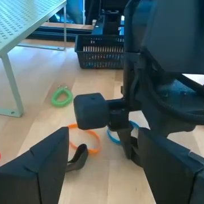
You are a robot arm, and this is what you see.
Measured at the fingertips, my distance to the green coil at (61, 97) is 28.5 cm.
